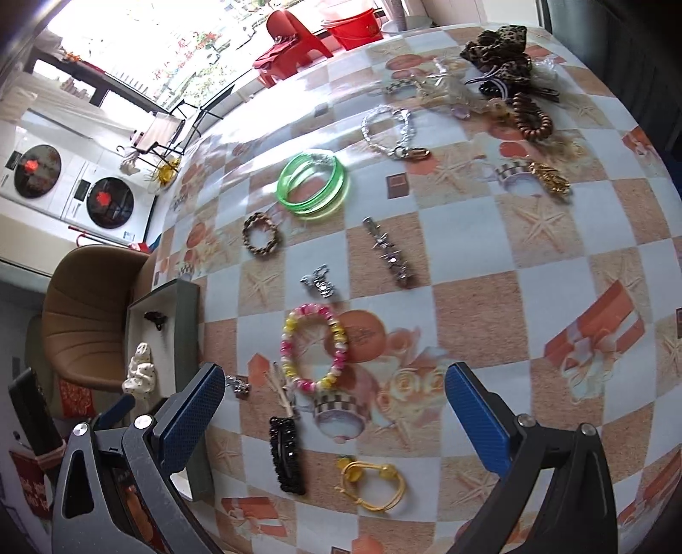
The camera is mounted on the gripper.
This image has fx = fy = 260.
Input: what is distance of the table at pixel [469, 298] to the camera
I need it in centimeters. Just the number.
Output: 16.9
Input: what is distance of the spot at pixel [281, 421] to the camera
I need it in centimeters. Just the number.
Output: 21.1
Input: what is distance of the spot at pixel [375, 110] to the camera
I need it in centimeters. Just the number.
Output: 24.7
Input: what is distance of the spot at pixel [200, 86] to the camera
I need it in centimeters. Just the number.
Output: 151.4
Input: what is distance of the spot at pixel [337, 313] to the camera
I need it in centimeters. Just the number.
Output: 21.6
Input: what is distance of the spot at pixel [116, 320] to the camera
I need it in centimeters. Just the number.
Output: 77.2
